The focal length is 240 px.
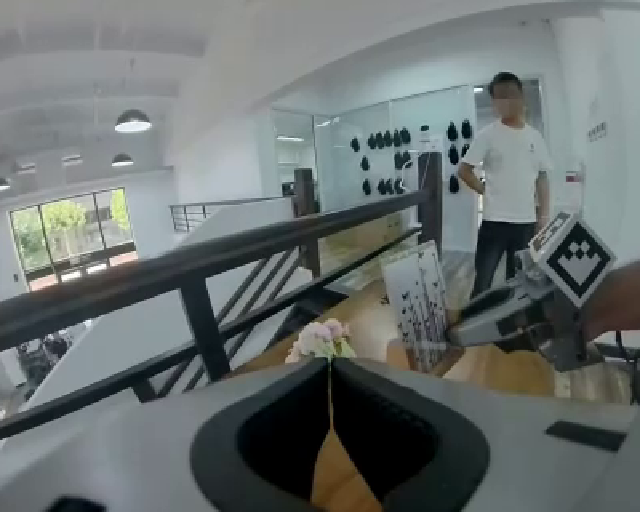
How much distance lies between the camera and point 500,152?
4.145 ft

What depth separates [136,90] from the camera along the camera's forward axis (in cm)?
329.6

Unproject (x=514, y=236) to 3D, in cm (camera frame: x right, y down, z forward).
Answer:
(133.7, -12.4, 138.9)

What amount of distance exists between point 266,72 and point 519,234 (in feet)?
9.639

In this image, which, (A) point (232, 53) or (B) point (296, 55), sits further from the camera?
(A) point (232, 53)

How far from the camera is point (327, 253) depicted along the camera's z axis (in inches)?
147.18

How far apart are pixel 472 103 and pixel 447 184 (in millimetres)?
1212

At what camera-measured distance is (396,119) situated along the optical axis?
11.120 ft

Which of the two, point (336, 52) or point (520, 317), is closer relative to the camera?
point (520, 317)

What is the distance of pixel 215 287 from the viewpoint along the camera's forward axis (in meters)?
1.992

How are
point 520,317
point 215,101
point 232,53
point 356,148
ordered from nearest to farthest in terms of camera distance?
1. point 520,317
2. point 232,53
3. point 215,101
4. point 356,148

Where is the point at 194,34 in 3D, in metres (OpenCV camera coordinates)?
(-1.972, -3.383, 2.641)

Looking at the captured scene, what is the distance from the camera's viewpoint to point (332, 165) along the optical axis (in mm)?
4381

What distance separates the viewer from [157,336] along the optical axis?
60.54 inches

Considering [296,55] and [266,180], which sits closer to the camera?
[296,55]

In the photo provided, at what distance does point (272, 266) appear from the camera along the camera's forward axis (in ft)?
8.052

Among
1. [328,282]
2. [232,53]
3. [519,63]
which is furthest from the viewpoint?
[232,53]

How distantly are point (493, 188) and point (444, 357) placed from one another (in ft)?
5.368

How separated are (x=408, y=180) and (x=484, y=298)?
12.151ft

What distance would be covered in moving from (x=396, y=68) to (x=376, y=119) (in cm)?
87.8

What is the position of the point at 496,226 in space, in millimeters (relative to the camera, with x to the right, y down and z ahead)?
(1223, -194, 1439)

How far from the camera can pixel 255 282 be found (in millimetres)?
2298

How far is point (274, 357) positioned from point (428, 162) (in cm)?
156.6
